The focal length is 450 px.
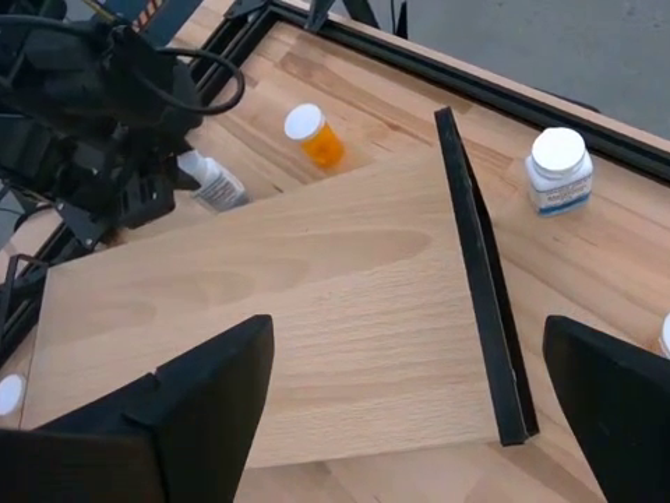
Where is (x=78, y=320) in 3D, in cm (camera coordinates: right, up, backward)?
(-22.3, -6.1, -41.2)

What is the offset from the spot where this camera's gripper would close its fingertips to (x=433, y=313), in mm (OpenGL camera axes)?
(42, -19, -168)

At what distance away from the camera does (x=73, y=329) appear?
41.2 centimetres

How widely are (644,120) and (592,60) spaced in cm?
26.6

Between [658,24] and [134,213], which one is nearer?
[134,213]

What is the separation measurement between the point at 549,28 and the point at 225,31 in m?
1.201

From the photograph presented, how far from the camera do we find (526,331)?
15.10 inches

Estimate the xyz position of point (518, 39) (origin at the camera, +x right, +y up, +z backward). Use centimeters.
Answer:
(61.4, 70.7, -146.2)

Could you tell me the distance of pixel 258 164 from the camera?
23.33 inches

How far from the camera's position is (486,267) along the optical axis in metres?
0.239

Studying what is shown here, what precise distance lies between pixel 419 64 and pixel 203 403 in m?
0.525

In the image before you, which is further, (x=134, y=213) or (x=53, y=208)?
(x=53, y=208)

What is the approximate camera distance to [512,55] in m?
1.452

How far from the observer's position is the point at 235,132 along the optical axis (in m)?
0.633

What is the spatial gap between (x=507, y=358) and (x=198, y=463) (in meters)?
0.182

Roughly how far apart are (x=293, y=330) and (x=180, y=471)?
24.9 centimetres

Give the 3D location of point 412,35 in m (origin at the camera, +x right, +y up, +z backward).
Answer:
(0.293, 0.809, -1.677)

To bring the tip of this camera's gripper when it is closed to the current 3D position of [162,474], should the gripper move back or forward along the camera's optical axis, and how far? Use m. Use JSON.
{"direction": "back", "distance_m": 0.045}

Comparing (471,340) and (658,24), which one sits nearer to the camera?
(471,340)

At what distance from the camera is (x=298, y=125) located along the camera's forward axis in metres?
0.494

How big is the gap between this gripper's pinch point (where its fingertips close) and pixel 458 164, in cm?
18.3

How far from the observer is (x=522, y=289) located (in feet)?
1.303

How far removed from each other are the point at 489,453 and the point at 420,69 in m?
0.409

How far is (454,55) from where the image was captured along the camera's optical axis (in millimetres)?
1554

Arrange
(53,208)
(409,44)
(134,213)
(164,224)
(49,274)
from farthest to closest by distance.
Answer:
(53,208)
(164,224)
(409,44)
(49,274)
(134,213)

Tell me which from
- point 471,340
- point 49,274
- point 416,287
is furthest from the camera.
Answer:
point 49,274

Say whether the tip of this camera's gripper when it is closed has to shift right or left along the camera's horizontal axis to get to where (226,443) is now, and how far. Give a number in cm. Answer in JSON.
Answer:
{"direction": "left", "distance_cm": 3.9}
